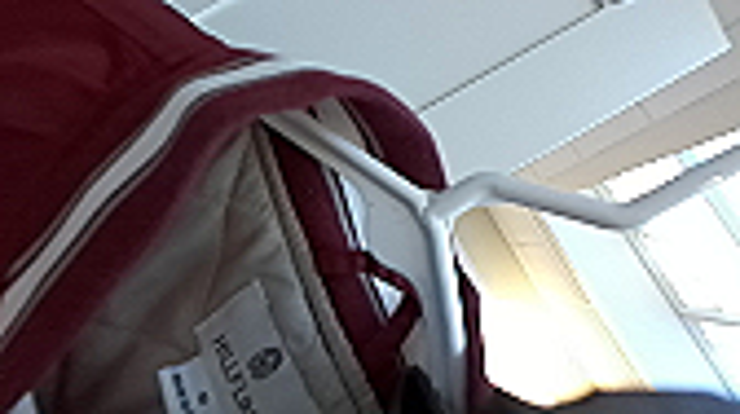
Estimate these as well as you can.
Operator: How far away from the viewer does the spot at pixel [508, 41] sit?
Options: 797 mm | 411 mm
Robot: 411 mm
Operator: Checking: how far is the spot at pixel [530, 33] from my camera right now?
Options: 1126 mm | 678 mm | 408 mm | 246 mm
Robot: 408 mm
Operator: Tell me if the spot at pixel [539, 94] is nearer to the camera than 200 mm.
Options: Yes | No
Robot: No
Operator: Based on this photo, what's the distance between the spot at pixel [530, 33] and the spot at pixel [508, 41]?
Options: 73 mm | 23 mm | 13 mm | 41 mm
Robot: 23 mm
